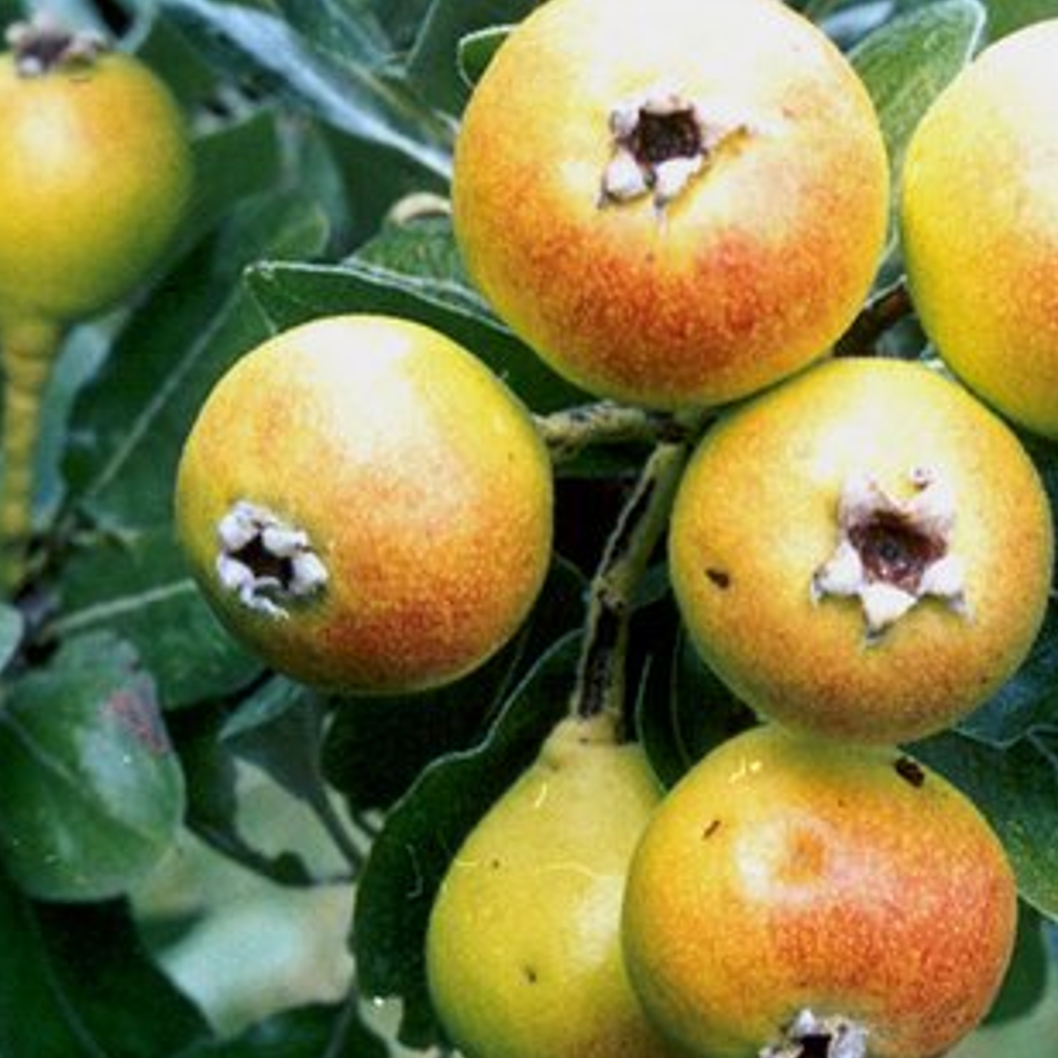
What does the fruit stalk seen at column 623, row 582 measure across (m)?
0.004
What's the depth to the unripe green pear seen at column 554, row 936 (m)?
0.289
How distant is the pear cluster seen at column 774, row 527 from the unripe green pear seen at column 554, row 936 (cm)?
4.0
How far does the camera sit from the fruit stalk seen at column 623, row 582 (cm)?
30.4
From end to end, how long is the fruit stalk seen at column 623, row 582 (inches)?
0.9
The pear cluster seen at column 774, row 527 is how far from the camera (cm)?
27.1
